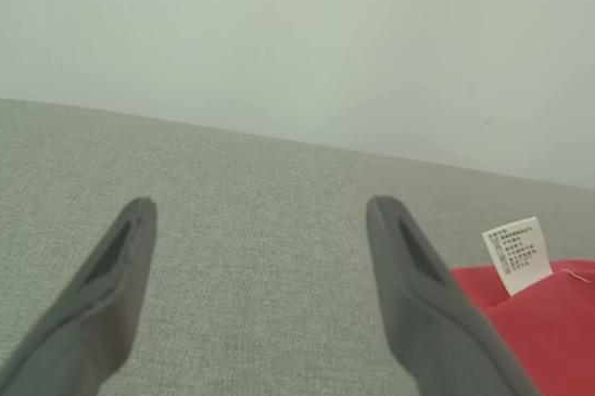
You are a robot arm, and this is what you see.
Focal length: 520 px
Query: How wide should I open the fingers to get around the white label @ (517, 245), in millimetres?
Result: 28 millimetres.
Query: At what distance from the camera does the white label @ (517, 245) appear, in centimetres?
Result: 24.9 centimetres.
